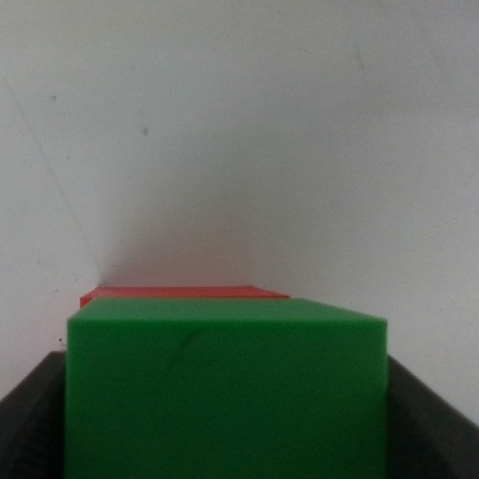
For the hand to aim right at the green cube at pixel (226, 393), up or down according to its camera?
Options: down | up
up
